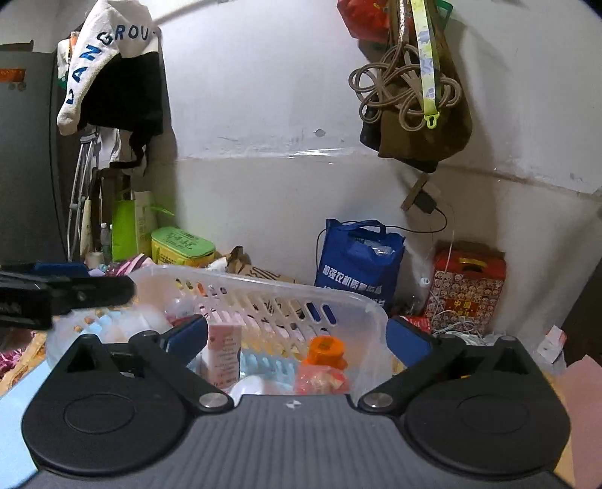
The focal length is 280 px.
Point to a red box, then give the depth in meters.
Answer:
[468,286], 0.793 meters

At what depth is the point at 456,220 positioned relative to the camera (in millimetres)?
798

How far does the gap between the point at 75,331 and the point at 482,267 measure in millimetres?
994

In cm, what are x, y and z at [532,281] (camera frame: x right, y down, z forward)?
(84.3, 11.1, 74.3)

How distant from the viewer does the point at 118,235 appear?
1002mm

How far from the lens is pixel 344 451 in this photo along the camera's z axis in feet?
0.135

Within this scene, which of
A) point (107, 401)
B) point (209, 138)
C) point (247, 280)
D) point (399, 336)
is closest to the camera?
point (107, 401)

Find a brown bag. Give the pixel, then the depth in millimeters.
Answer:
[414, 101], 513 millimeters

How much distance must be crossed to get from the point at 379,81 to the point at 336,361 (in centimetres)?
62.0

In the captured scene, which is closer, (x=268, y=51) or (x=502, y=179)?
(x=502, y=179)

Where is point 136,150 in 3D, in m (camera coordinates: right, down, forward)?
(-0.680, -0.418, 0.975)

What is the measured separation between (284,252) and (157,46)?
3.586ft

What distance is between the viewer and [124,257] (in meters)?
1.021

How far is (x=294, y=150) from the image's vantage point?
907 mm

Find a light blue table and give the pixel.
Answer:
[14,406]

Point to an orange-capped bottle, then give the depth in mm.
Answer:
(326,350), 243 mm

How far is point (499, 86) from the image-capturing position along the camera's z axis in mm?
593

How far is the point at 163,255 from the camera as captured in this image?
3.409 feet

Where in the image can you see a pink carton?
[223,353]

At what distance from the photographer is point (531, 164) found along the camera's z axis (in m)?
0.635

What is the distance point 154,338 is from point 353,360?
205 millimetres

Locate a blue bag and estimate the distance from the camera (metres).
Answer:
[358,259], 0.790 metres

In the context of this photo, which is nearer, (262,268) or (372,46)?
(372,46)
